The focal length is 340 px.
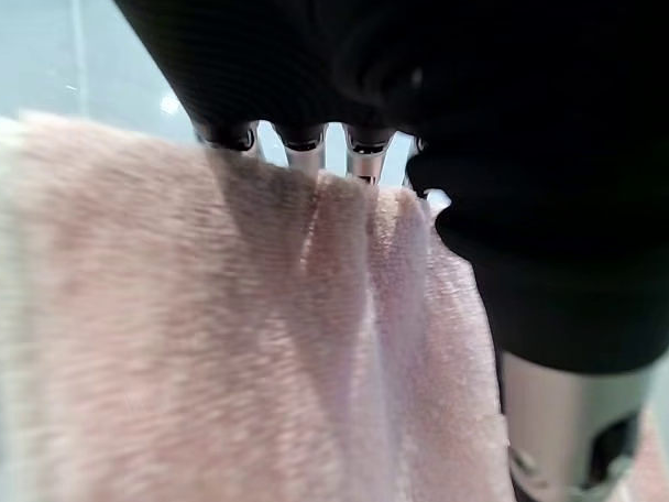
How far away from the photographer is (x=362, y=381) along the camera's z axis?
14.2 cm

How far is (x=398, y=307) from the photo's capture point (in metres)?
0.170

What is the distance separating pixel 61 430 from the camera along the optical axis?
9.2 cm

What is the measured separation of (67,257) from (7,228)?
0.029 m

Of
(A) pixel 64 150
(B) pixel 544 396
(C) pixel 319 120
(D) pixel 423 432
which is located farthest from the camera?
(D) pixel 423 432

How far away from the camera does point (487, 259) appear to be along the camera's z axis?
0.193 feet

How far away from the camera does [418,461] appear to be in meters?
0.156

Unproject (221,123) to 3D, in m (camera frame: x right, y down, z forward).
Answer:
(-0.030, -0.034, 0.096)

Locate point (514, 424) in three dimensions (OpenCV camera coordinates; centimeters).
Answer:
(4.2, 4.1, 7.7)

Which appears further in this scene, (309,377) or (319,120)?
(309,377)

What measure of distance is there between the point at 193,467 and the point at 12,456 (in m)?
0.045

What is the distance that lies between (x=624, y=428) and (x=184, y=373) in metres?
0.116

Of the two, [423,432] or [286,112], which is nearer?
[286,112]

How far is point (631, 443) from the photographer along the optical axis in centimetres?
7.0

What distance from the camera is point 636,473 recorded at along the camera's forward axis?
22.2cm

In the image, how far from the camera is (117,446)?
9.5 centimetres

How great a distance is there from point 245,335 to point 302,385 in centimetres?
2.8

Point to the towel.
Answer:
(204,344)
